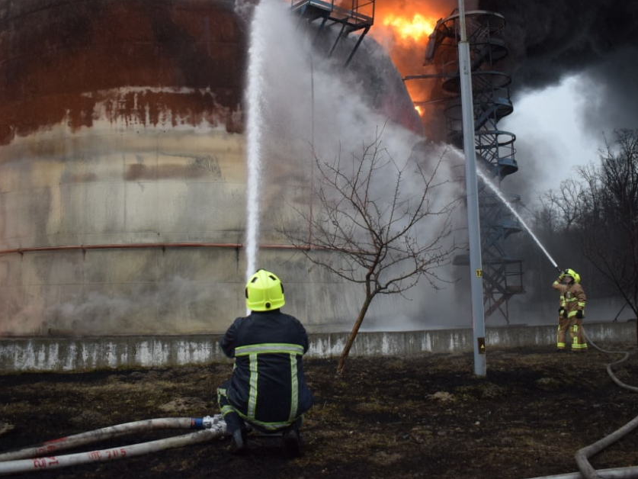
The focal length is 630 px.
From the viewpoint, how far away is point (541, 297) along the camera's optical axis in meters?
42.9

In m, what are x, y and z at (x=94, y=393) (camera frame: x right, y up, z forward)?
(-3.27, -2.23, 9.09)

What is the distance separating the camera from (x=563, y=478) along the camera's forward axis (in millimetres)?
4142

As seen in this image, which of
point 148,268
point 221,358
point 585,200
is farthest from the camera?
point 585,200

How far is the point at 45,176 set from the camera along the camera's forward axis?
15942 millimetres

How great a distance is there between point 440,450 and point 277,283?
214 cm

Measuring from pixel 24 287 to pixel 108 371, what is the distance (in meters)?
5.68

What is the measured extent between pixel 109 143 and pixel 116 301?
3.94m

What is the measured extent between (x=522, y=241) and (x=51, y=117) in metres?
37.9

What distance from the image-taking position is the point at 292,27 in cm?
1716

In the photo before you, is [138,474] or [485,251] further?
[485,251]

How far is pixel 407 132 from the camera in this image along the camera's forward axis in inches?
782

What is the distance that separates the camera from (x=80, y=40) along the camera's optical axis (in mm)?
16126

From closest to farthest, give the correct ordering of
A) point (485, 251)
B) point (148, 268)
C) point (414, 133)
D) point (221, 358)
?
point (221, 358)
point (148, 268)
point (414, 133)
point (485, 251)

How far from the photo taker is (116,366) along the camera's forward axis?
1186 cm

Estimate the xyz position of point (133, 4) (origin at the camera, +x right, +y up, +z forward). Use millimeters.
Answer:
(-4772, 6056, 16116)

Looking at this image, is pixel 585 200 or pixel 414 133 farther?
pixel 585 200

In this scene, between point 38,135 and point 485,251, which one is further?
point 485,251

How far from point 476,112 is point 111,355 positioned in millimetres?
19109

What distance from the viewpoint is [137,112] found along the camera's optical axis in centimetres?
1561

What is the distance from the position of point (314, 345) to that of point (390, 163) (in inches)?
297

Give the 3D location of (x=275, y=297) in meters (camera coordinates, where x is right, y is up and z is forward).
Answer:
(-0.36, -0.49, 5.25)

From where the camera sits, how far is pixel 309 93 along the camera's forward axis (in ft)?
55.4
